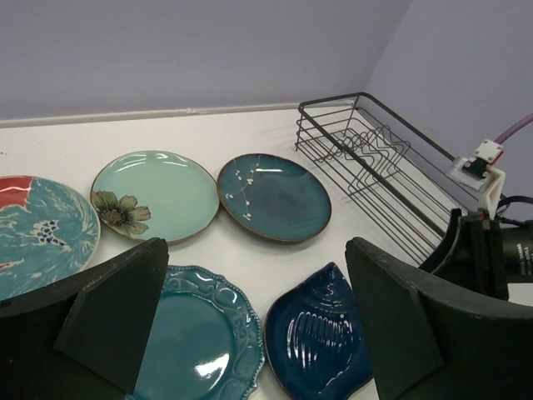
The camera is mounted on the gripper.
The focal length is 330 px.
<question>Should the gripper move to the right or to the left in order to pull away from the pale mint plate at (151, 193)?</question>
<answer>right</answer>
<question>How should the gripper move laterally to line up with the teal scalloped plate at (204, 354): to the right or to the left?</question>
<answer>left</answer>
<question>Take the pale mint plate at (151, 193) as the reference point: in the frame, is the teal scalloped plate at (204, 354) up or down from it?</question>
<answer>down</answer>
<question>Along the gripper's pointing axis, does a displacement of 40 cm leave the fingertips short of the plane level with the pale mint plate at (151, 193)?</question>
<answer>Nope.</answer>
